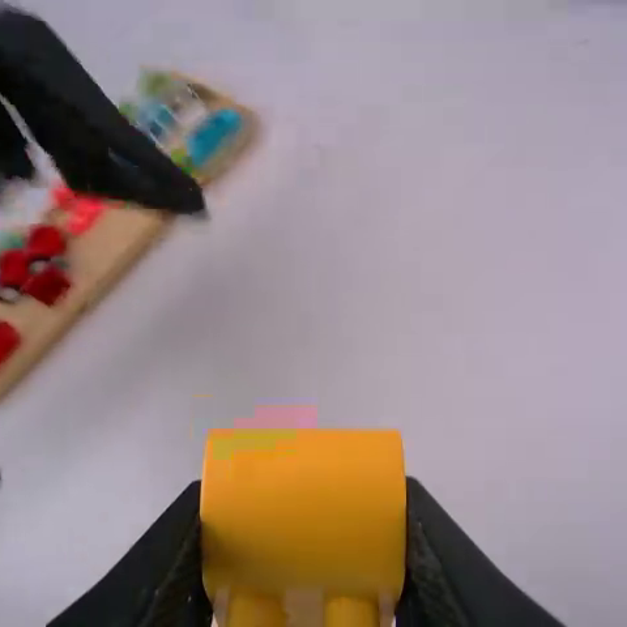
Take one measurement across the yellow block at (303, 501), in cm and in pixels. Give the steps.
True size ≈ 2.4 cm
Edges: (303, 430), (303, 589)
Size in the image = 589 - 430 = 159 px
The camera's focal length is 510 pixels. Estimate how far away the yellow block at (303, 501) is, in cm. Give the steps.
Distance = focal length × true size / size in the image = 510 × 2.4 / 159 = 7.7 cm
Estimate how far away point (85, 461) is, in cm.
35.9
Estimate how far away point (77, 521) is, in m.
0.332
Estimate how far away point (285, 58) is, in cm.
52.4
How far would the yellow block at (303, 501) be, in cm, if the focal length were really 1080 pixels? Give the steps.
Distance = focal length × true size / size in the image = 1080 × 2.4 / 159 = 16.3 cm
